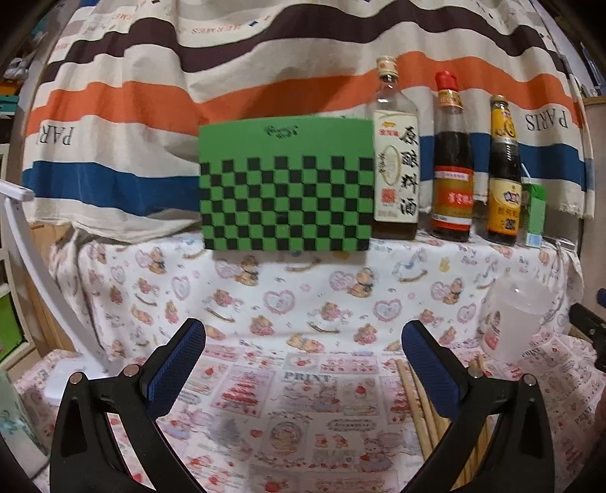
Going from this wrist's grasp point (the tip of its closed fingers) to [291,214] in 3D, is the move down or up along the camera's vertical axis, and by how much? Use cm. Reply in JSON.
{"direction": "up", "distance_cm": 7.1}

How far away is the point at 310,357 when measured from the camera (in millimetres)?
276

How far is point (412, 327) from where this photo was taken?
95 mm

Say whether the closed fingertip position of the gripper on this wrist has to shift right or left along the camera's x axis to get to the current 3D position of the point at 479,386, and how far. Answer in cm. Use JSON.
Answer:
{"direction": "right", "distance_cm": 6.1}

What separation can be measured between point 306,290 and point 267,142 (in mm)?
163

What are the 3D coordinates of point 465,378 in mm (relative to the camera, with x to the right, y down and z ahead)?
(56, 43, 57)

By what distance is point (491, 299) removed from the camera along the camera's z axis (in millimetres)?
255

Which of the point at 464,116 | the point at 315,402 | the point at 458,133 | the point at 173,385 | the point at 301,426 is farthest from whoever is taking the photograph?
the point at 464,116

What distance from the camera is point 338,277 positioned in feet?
0.844

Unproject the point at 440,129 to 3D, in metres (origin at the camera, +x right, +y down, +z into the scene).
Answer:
(0.194, -0.174, 0.250)

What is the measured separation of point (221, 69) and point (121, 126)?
16.3 centimetres

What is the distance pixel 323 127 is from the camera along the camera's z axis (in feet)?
0.633

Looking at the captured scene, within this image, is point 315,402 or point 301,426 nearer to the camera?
point 301,426

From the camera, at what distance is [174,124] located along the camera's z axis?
24.4cm

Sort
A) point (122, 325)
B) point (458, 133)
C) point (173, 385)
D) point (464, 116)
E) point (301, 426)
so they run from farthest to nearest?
point (122, 325)
point (464, 116)
point (458, 133)
point (301, 426)
point (173, 385)

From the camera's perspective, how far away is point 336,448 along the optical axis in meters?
0.143

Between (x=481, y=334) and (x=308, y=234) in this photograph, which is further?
(x=481, y=334)

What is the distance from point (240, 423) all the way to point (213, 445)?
3.7 cm

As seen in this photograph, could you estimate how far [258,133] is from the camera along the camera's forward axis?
19.7cm

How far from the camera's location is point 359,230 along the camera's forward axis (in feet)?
0.725

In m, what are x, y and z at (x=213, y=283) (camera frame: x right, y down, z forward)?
(-0.106, 0.036, 0.263)

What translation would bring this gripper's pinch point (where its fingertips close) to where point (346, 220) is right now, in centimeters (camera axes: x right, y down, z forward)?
(4.3, -6.6, 8.8)

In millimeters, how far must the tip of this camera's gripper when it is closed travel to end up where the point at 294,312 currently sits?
143

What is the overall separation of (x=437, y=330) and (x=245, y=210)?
0.291 m

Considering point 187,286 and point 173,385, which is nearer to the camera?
point 173,385

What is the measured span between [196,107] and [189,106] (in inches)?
0.47

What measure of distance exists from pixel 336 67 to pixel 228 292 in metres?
0.358
